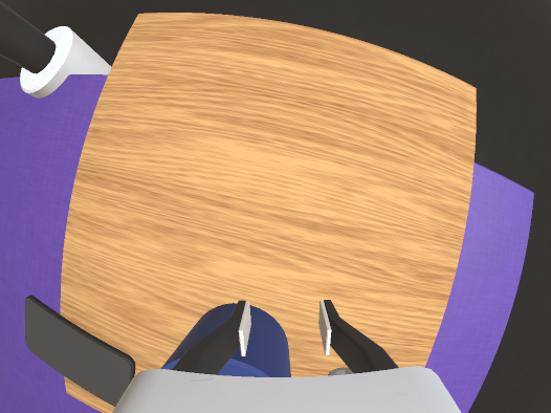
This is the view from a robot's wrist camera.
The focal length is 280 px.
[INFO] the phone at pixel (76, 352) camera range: 20.3 cm
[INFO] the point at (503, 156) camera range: 83.0 cm
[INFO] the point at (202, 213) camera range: 21.6 cm
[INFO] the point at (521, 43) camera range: 85.9 cm
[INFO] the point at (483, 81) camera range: 84.6 cm
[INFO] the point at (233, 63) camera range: 22.3 cm
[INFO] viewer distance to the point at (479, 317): 20.9 cm
